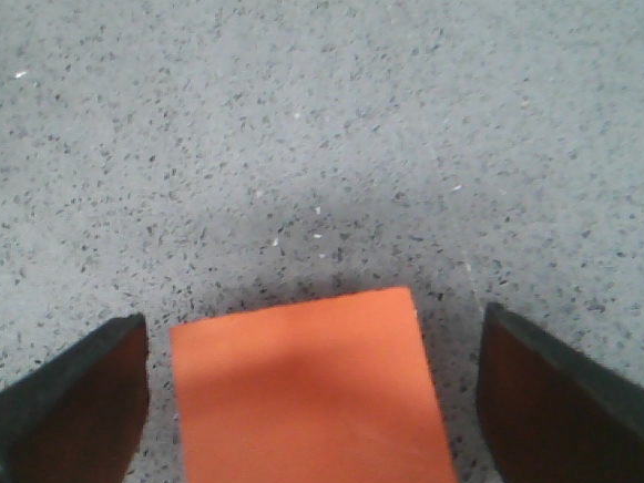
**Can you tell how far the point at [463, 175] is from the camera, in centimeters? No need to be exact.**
21 centimeters or so.

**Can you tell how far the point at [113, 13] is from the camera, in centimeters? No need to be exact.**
22 centimeters or so.

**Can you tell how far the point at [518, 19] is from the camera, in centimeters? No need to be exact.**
24 centimeters or so.

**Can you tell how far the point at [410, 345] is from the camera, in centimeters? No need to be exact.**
13 centimeters or so.

